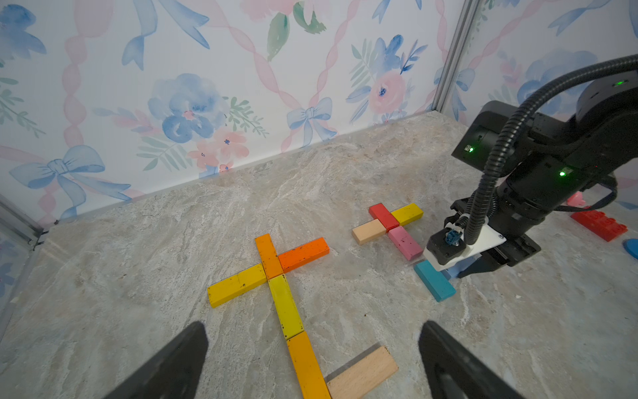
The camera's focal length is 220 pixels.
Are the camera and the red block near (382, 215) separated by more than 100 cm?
No.
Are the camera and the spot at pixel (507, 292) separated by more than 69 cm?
No.
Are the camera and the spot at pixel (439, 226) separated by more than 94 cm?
No.
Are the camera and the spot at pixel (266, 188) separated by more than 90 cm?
No.
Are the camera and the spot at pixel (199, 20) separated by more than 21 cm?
Yes.
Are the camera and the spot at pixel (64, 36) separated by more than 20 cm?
Yes.
